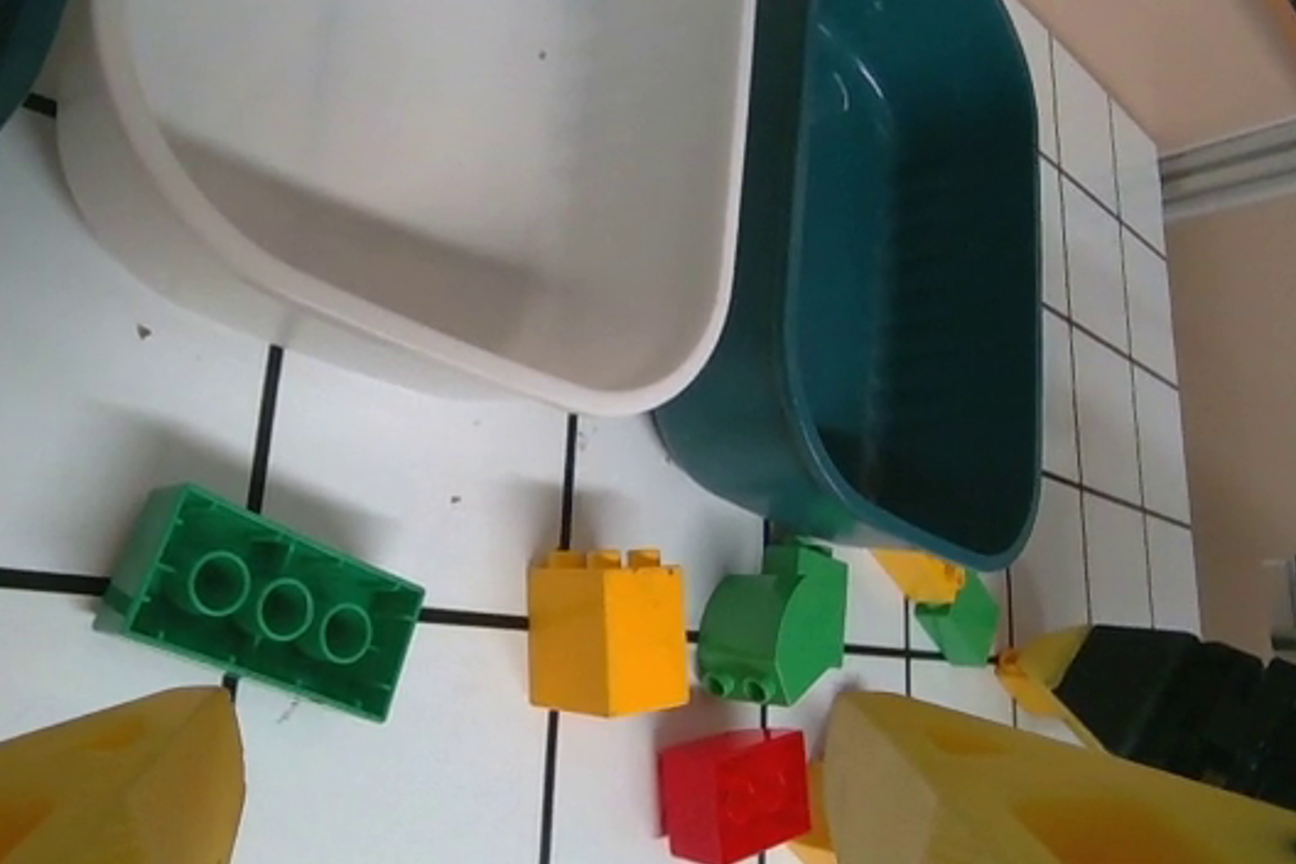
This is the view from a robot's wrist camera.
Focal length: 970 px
If someone looked at this image through the back of the sheet, on which side of the green three-stud lego at (258, 602) would they see the yellow lego at (605, 632), right or left?
Answer: Left
With x growing to the right, is centre_x minus the green three-stud lego at (258, 602)'s x less than zero?
Answer: No
